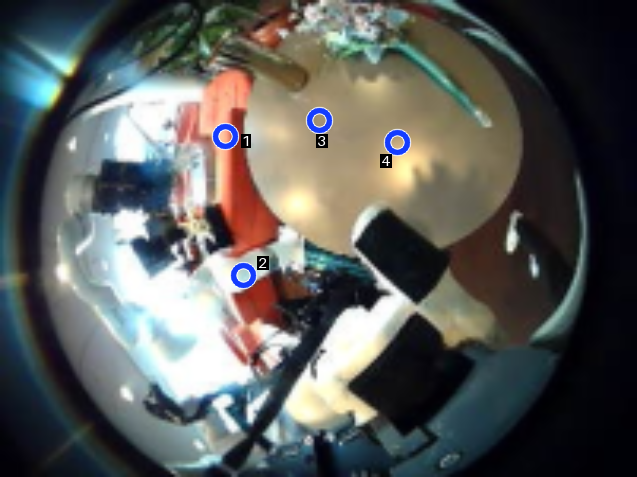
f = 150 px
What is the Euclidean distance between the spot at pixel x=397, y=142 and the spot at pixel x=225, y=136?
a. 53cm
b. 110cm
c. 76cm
b
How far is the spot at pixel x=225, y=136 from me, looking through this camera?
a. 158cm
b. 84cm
b
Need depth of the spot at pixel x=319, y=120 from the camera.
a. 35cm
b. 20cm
a
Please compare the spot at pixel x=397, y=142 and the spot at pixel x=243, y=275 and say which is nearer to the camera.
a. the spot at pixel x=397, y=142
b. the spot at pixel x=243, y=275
a
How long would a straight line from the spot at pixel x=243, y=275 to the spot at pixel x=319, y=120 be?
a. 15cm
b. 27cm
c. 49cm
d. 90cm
c
